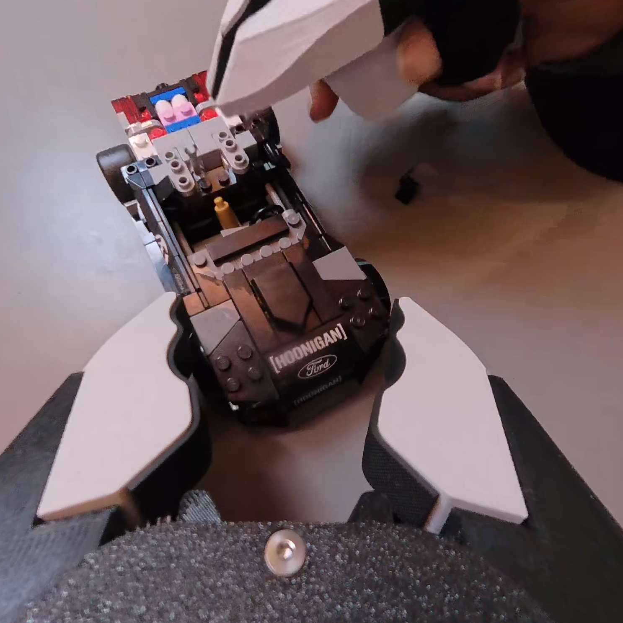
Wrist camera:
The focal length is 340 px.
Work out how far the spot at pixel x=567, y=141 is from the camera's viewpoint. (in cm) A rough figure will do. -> Looks like 19 cm.
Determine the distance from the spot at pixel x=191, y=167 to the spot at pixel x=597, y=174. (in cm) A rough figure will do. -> It's about 21 cm.
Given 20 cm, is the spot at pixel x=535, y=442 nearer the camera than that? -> Yes
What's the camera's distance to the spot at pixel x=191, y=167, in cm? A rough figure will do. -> I'd say 14 cm.
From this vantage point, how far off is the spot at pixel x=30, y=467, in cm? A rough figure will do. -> 6 cm.
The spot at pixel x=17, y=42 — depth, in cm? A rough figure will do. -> I'd estimate 18 cm.
